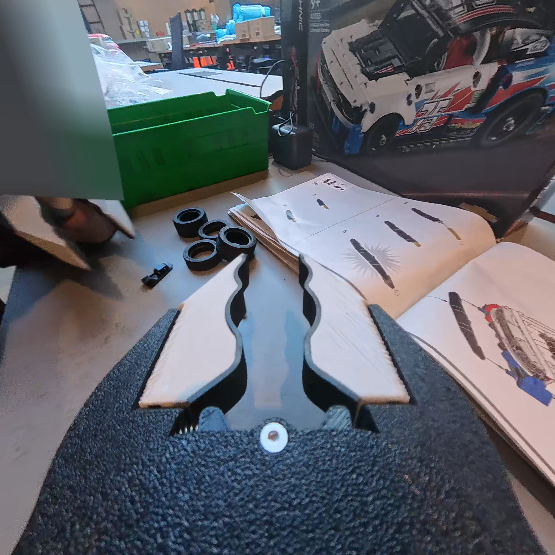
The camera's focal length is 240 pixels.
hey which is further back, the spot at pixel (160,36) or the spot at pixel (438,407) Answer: the spot at pixel (160,36)
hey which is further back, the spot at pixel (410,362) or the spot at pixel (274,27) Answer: the spot at pixel (274,27)
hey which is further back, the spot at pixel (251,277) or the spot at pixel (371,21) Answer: the spot at pixel (371,21)
